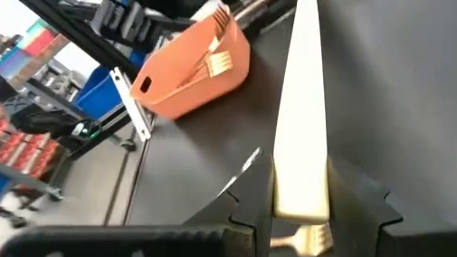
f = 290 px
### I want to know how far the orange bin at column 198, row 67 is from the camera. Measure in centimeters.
55.3 centimeters.

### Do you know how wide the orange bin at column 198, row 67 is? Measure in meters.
0.195 meters.

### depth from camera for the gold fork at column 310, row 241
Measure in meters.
0.239 meters.

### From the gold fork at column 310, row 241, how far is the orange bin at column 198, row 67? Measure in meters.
0.407 meters.

